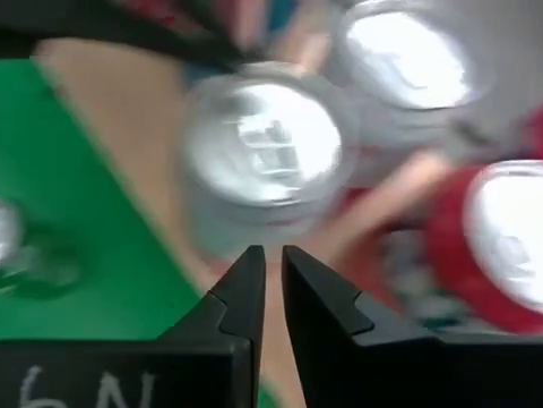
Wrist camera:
pixel (28,162) camera depth	36.5 centimeters.
lens-to-pixel (29,205) distance	35.1 centimeters.
farther of pixel (425,206) and pixel (224,42)	Pixel (425,206).
true distance pixel (29,205) to pixel (451,272)	37.6 centimeters.
camera proximity pixel (351,142) vs pixel (45,158)	Pixel (351,142).
